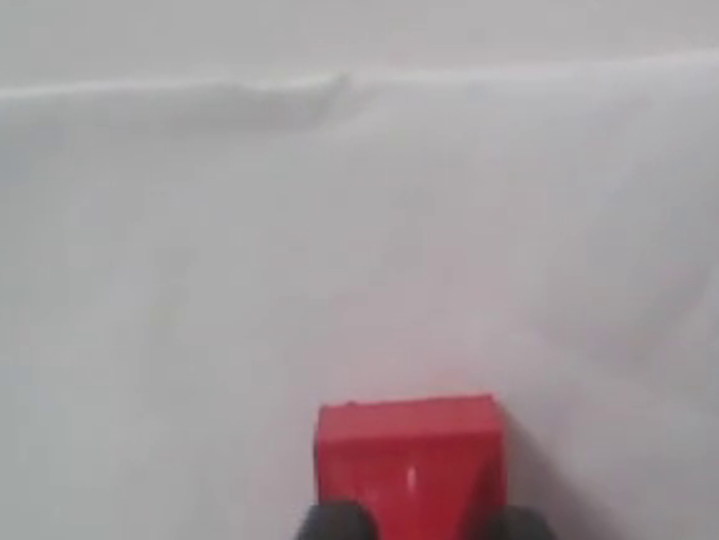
> From the camera, how far is the red stamp at (409, 474) in mm? Number only.
119
> In this photo, does the point at (361, 16) lie less than 280 millimetres from the point the shot was taken from? (yes/no)
yes
> Tell me how far into the scene the white paper at (381, 265) sits, measured from the camera. (Unit: mm) Number only.
123
> Along the viewing direction, how far away is the point at (635, 374) in mm? Number only.
126
